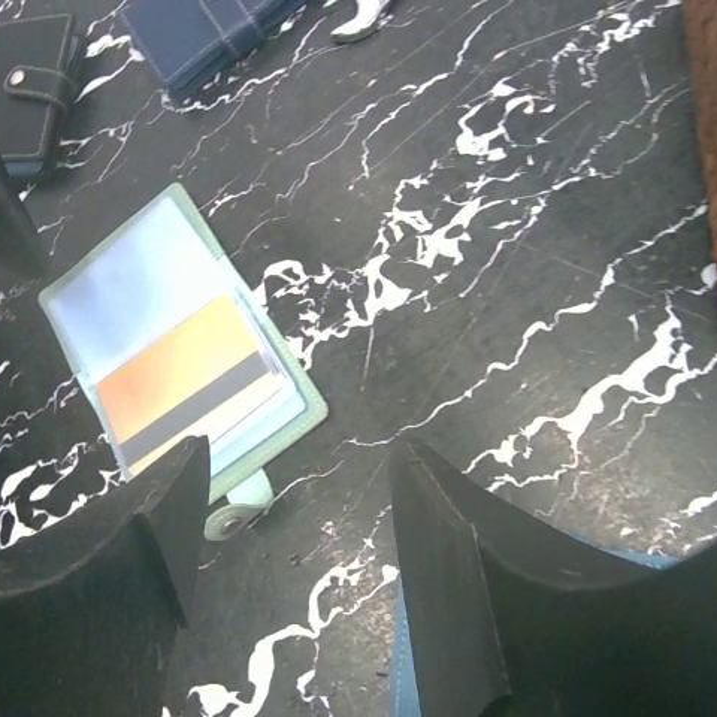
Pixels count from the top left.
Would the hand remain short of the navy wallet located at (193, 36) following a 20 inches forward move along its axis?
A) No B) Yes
A
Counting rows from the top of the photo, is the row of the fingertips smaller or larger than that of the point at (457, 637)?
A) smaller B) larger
A
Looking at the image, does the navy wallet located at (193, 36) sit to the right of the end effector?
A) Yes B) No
B
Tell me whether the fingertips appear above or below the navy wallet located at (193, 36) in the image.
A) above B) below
B
